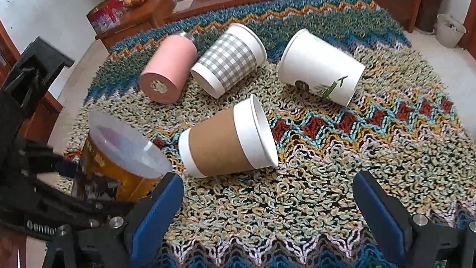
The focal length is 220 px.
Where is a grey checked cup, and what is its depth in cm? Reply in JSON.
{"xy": [229, 59], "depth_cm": 26.2}
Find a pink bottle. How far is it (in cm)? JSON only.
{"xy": [168, 70], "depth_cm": 26.8}
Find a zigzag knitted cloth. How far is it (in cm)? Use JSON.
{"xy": [337, 181], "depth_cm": 20.6}
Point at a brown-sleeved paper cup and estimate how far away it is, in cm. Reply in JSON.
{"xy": [226, 141], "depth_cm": 18.6}
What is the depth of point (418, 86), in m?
0.261
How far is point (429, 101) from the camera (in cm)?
24.1
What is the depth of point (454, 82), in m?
1.051
